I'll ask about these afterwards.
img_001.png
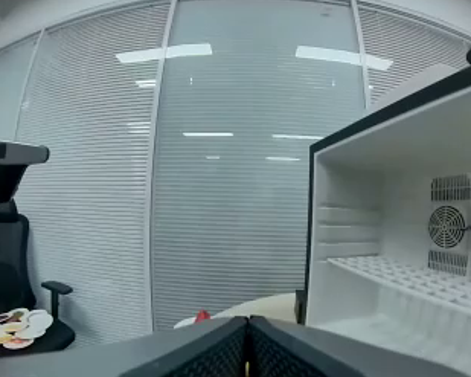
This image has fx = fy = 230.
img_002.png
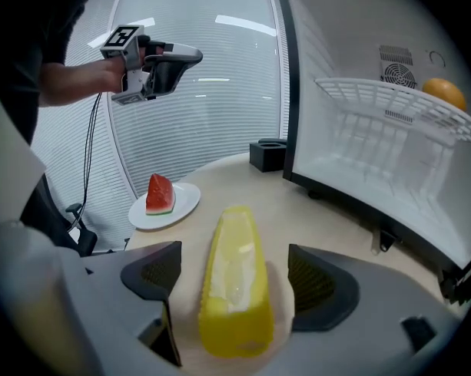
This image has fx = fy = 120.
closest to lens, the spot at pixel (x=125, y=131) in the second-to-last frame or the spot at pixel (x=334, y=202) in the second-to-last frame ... spot at pixel (x=334, y=202) in the second-to-last frame
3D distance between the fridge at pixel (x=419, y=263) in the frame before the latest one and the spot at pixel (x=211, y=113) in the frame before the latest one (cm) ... 105.0
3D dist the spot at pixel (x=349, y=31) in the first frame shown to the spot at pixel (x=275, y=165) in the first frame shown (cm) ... 93.2
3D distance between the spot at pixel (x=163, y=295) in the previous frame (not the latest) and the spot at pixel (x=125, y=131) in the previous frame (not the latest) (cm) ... 87.0
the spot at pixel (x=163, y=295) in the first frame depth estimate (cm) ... 108.4
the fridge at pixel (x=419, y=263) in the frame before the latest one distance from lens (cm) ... 39.4
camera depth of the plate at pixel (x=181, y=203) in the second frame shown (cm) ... 21.5
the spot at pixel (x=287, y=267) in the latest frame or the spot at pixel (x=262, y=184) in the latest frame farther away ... spot at pixel (x=262, y=184) in the latest frame
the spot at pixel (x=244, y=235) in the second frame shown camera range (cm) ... 9.6
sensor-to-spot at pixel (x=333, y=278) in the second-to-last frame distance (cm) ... 47.6
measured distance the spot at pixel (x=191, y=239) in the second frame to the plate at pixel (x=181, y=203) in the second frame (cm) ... 9.1
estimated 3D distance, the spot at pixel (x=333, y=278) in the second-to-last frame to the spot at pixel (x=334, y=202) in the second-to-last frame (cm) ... 17.7
